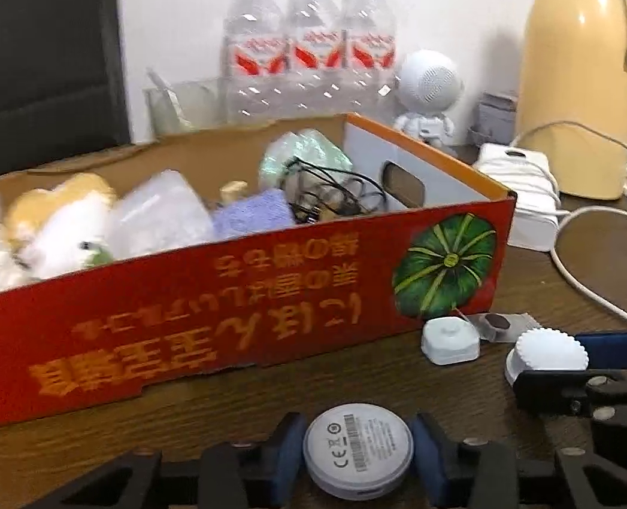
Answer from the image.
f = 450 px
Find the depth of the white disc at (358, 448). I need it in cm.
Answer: approximately 14.1 centimetres
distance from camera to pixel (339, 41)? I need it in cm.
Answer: approximately 44.4 centimetres
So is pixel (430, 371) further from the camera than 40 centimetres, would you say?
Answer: no
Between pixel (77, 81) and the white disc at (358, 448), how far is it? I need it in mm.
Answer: approximately 364 millimetres
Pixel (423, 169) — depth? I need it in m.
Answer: approximately 0.285 metres
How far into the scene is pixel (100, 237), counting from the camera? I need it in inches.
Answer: approximately 10.5 inches
